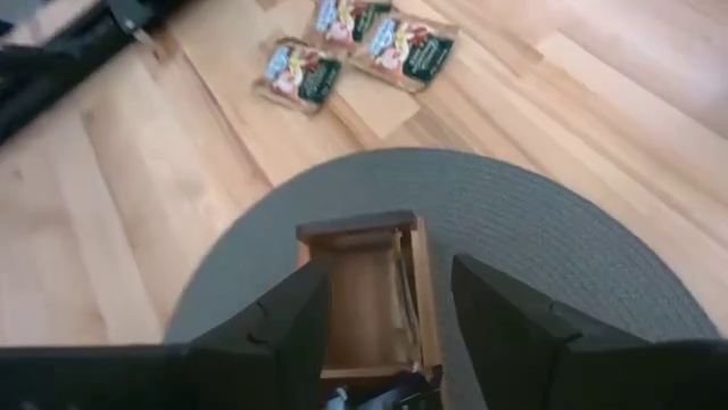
depth of the point at (148, 191): 34 cm
depth to the point at (678, 97): 25 cm
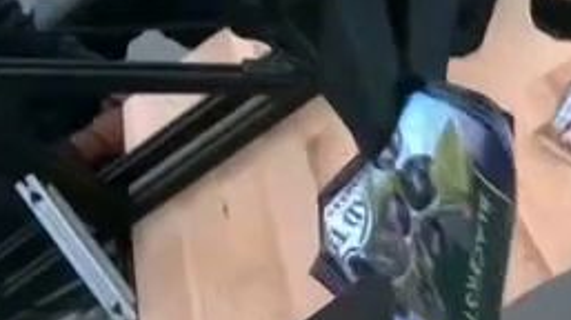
depth of the point at (309, 230): 58 cm
depth to the point at (149, 174): 74 cm
